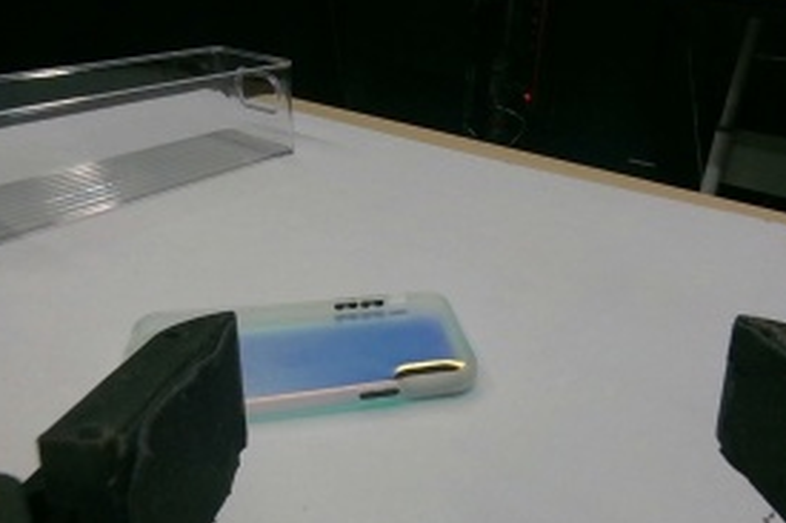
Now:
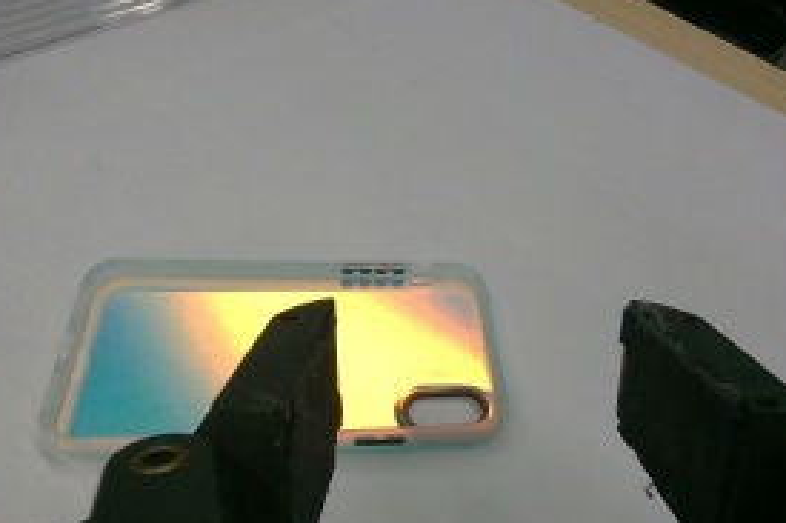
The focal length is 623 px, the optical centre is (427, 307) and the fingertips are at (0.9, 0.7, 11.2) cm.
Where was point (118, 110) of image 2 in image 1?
[147, 242]
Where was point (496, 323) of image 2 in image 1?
[463, 324]
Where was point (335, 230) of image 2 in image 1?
[327, 286]
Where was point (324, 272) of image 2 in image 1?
[321, 310]
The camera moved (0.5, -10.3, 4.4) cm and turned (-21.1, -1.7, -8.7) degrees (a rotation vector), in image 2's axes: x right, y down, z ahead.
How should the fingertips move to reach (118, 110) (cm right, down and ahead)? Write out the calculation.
Match in image 1: (147, 242)
Lens distortion: small
Without the rotation = (147, 242) rotated by (21.1, 1.7, 8.7) degrees = (168, -56)
Parallax in y = -56 − 110 = -166 px
Pixels from centre = -56 − 307 = -363 px
Depth = (focal length × move down − pixels from centre × move ahead) ÷ parallax = (623 × (-10.3) − (-363) × 4.4) ÷ (-166) = (-6416.9 − (-1597.2)) ÷ (-166) = -4819.7 ÷ (-166) = 29.0 cm
Right of the camera ≈ -14.5 cm
Down from the camera ≈ -9.3 cm
Offset = (right, down, depth) − fingertips = (-14.5, -9.3, 29.0) − (0.9, 0.7, 11.2) = (-15.4, -10.0, 17.8) cm
If I closed now, would that point be between the fingertips? no
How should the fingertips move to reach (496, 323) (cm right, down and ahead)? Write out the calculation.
Match in image 1: (463, 324)
Lens distortion: small
Without the rotation = (463, 324) rotated by (21.1, 1.7, 8.7) degrees = (500, 94)
Parallax in y = 94 − 323 = -229 px
Pixels from centre = 94 − 307 = -213 px
Depth = (focal length × move down − pixels from centre × move ahead) ÷ parallax = (623 × (-10.3) − (-213) × 4.4) ÷ (-229) = (-6416.9 − (-937.2)) ÷ (-229) = -5479.7 ÷ (-229) = 23.9 cm
Right of the camera = (x − centre x) × depth ÷ focal length = (496 − 427) × 23.9 ÷ 623 = 2.6 cm
Down from the camera = (y − centre y) × depth ÷ focal length = (323 − 307) × 23.9 ÷ 623 = 0.6 cm
Offset = (right, down, depth) − fingertips = (2.6, 0.6, 23.9) − (0.9, 0.7, 11.2) = (1.7, -0.1, 12.7) cm
If I closed now, would that point be between the fingertips? no
